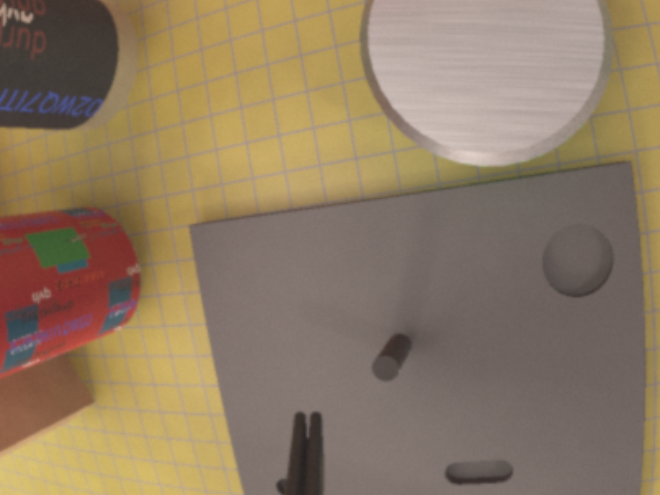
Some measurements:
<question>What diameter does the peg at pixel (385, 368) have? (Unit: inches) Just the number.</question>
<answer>0.4</answer>
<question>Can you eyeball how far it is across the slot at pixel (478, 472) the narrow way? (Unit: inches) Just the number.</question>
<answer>0.5</answer>
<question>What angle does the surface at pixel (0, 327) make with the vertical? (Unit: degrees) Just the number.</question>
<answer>0</answer>
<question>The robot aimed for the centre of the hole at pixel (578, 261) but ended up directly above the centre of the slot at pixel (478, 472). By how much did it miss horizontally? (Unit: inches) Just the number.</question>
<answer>3.7</answer>
